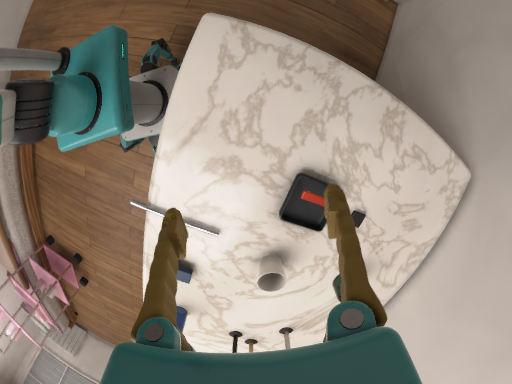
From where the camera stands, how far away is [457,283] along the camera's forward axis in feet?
1.040

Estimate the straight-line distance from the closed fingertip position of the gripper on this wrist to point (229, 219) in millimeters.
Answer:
228

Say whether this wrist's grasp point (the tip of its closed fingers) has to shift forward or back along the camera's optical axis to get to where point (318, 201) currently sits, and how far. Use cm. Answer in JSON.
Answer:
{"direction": "forward", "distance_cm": 15.1}

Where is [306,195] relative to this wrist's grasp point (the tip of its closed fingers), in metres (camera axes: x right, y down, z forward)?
(0.085, -0.012, 0.146)

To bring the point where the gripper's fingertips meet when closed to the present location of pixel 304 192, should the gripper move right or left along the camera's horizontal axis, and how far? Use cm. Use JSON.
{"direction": "right", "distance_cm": 8.1}

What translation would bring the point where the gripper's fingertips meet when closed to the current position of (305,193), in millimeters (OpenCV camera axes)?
(83, -15, 145)

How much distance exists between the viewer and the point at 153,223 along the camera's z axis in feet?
1.313

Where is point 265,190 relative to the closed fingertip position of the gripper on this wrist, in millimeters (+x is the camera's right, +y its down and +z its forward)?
(20, -20, 197)

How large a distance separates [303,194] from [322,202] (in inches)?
1.48

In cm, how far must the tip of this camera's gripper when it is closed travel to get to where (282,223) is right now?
23.5

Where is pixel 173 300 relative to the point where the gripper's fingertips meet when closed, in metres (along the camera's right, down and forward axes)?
(-0.044, 0.044, -0.079)

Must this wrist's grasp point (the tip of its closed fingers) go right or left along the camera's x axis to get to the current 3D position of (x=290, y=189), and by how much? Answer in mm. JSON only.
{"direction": "right", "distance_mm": 64}

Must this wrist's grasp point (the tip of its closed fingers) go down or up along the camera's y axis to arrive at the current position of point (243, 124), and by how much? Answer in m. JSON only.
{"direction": "up", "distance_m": 0.131}

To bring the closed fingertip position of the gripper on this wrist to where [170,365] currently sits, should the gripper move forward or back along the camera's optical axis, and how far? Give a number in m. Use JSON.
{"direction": "back", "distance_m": 0.135}

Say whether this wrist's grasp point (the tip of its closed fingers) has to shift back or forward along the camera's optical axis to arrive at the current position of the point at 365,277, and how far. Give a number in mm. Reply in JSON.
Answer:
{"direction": "back", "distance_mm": 100}

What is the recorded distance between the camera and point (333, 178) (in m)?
0.364

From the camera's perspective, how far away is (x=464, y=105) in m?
0.395

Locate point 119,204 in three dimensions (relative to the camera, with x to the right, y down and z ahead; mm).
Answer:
(-1102, 101, 1381)

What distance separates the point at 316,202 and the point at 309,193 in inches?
0.85
